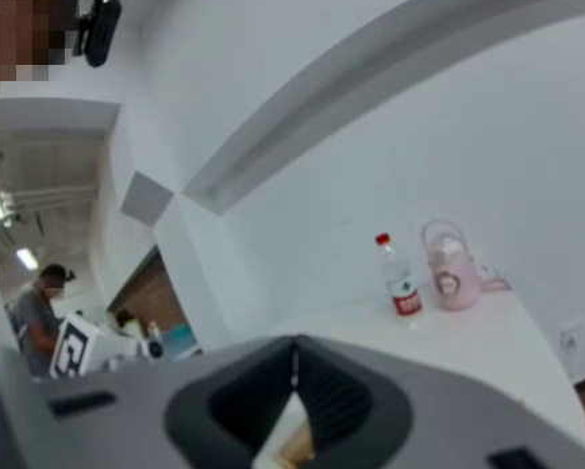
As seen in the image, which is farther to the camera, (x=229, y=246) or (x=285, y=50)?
(x=229, y=246)

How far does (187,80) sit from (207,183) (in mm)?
489

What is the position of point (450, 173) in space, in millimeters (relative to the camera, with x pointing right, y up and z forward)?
(444, 173, 478)

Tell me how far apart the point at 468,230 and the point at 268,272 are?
75.2 centimetres

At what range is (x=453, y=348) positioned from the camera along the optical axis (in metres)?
0.281

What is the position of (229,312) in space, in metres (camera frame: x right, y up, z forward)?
(-0.275, -0.339, 0.826)

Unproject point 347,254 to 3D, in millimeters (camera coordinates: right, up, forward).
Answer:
(190, -69, 680)

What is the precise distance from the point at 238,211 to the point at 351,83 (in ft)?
2.215

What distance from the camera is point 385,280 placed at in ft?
1.414

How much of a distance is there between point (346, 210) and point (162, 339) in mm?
1625

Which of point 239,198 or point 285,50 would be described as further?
point 239,198

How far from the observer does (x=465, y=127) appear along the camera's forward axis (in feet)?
1.408

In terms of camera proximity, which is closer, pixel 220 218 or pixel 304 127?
pixel 304 127

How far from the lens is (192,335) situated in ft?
4.047

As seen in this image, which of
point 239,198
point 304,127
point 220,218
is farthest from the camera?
point 220,218

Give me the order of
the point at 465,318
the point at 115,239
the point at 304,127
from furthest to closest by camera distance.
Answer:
1. the point at 115,239
2. the point at 304,127
3. the point at 465,318

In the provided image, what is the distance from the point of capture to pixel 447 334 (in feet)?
1.048

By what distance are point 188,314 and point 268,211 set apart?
0.727 m

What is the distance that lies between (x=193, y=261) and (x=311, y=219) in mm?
550

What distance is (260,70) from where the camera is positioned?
54.3 centimetres

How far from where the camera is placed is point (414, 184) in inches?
21.12

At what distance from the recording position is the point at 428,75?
44.0cm

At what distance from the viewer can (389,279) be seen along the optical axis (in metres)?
0.418
